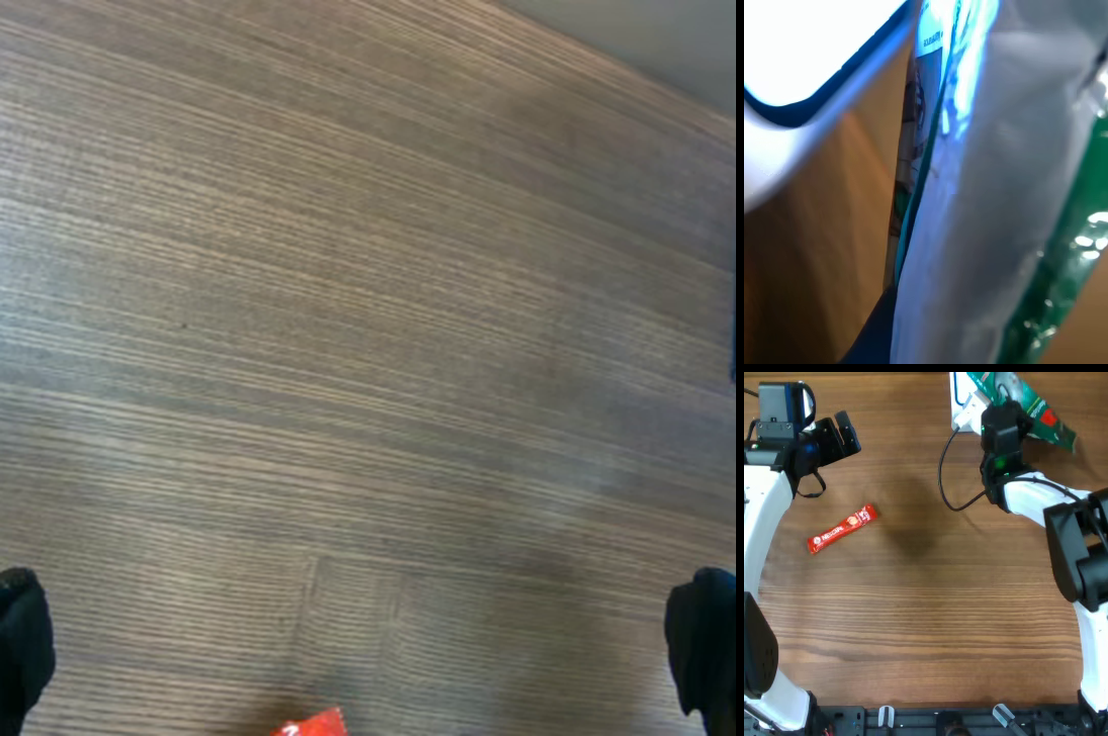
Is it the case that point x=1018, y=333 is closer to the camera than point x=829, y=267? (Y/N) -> Y
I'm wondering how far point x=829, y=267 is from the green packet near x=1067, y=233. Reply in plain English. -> Around 16.6 cm.
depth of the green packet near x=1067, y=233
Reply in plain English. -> 5.9 cm or so.
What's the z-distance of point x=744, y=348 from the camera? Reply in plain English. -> Estimated at 13.8 cm.
